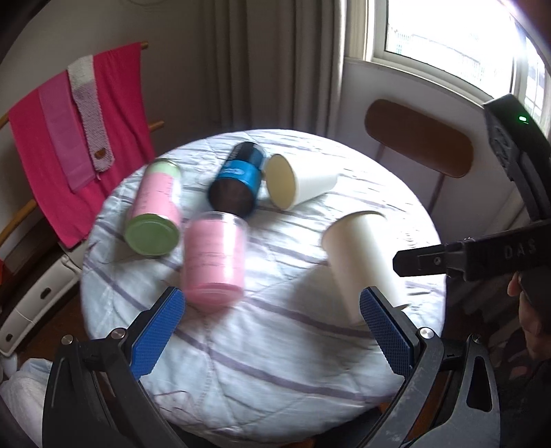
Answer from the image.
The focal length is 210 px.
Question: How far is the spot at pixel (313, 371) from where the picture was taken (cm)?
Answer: 14.3 centimeters

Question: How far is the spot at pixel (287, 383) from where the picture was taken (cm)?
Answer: 13.7 centimeters

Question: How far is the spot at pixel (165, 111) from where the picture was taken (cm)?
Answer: 106.0 centimeters

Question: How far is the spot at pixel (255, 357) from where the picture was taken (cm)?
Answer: 15.3 centimeters

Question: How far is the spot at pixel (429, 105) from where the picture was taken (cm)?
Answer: 53.7 centimeters

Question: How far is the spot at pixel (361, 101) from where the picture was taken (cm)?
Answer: 72.1 centimeters

